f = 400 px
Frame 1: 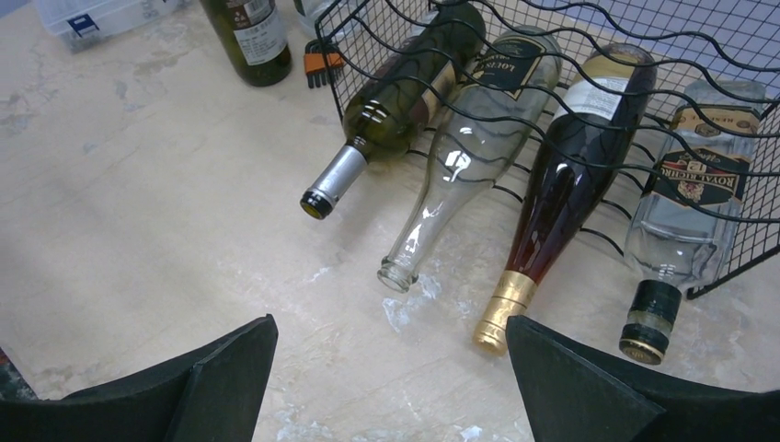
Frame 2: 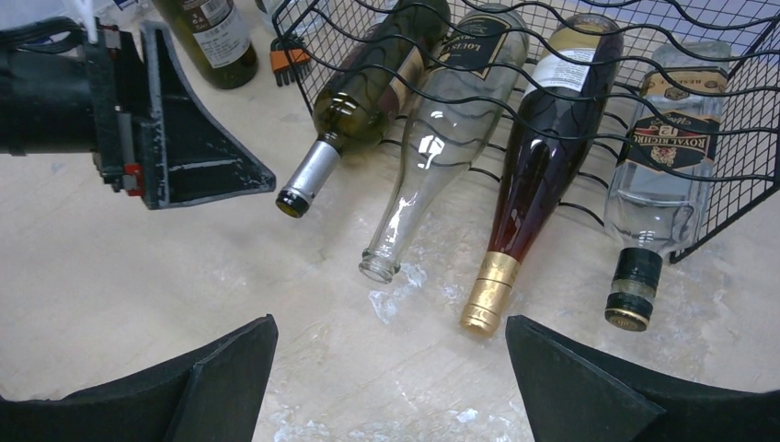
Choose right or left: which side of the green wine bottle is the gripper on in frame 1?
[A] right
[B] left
[A] right
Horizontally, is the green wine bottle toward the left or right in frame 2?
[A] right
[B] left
[B] left
